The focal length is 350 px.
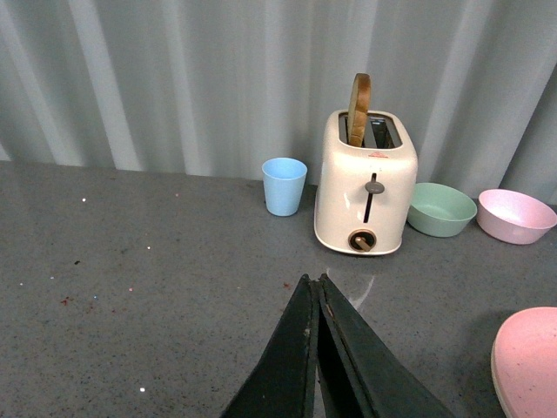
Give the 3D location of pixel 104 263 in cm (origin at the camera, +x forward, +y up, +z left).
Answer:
(50.3, -7.2, 25.3)

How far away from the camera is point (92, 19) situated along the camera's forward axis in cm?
56.3

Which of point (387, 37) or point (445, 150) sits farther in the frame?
point (445, 150)

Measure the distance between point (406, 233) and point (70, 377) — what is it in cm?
50.7

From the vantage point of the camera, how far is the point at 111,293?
455mm

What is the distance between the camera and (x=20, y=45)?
60.4 centimetres

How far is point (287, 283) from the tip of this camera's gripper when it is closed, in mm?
386

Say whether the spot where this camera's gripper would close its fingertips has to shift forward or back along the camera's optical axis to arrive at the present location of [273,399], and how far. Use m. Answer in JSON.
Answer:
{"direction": "back", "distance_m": 0.044}

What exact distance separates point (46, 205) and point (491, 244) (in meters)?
0.78

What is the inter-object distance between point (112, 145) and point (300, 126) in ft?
1.27

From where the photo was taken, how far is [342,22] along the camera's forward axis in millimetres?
549

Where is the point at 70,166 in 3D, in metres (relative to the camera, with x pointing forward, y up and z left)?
(0.757, 0.104, 0.457)

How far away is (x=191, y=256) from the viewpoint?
1.706ft

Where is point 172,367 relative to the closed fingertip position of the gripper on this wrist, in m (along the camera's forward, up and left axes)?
(0.269, -0.143, 0.122)

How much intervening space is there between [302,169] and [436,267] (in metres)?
0.27

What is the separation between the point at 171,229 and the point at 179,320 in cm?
19.4

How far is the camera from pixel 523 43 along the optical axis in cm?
52.1

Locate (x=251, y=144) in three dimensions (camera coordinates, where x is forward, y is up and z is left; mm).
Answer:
(689, 137, 53)

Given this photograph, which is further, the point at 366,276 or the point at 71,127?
the point at 71,127

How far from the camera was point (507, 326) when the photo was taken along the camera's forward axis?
0.39 metres

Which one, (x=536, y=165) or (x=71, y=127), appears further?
(x=71, y=127)

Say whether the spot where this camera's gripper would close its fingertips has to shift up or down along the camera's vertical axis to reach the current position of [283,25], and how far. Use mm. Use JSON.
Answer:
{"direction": "up", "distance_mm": 320}

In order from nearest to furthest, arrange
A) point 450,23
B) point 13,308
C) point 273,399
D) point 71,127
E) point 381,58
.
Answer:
point 273,399 → point 13,308 → point 450,23 → point 381,58 → point 71,127

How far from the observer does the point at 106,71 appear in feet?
2.02

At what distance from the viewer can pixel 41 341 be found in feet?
1.29

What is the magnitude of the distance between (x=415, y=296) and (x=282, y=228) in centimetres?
23.1

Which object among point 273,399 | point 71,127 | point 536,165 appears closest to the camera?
point 273,399
